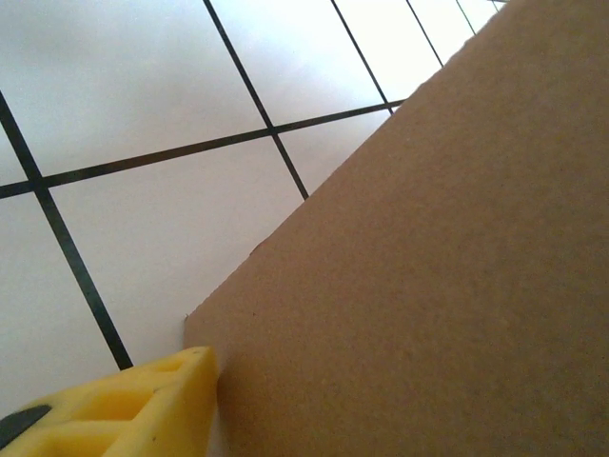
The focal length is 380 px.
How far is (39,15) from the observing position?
136 mm

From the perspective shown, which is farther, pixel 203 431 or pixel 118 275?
pixel 118 275

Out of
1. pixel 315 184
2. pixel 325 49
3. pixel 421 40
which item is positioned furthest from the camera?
pixel 421 40

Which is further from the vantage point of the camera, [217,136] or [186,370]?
[217,136]

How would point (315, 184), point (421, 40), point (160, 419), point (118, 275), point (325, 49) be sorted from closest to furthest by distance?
point (160, 419)
point (118, 275)
point (315, 184)
point (325, 49)
point (421, 40)

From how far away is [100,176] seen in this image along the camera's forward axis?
131 mm

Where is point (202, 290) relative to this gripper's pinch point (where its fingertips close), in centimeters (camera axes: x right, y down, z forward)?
(-3.8, -1.2, 4.5)

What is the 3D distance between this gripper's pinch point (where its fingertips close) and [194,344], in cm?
4.4

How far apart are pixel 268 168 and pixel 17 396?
0.120 m

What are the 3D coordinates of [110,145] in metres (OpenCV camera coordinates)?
(-0.070, -0.031, 0.136)

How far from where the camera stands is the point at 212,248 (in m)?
0.146

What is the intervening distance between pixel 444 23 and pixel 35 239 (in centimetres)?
36.3

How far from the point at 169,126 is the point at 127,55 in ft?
0.109

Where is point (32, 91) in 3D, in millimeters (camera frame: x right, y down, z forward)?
(-92, -47, 127)

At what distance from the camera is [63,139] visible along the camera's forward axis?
12.8 centimetres

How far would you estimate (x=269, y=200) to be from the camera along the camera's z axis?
168 mm

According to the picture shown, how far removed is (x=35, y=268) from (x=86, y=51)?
0.278 feet

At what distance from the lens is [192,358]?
0.273 feet

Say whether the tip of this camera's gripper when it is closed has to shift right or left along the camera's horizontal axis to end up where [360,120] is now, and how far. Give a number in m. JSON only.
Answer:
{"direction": "right", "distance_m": 0.033}

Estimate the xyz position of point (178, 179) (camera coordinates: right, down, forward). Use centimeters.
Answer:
(-4.9, -2.0, 14.7)

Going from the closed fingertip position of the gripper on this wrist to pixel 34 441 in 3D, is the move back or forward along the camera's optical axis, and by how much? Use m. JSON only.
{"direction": "back", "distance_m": 0.038}

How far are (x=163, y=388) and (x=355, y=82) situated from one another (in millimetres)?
211

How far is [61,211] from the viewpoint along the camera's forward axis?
121mm

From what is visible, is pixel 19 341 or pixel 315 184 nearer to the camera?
pixel 19 341

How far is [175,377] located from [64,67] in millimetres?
124

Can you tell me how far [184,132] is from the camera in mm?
155

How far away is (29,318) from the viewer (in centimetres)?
10.8
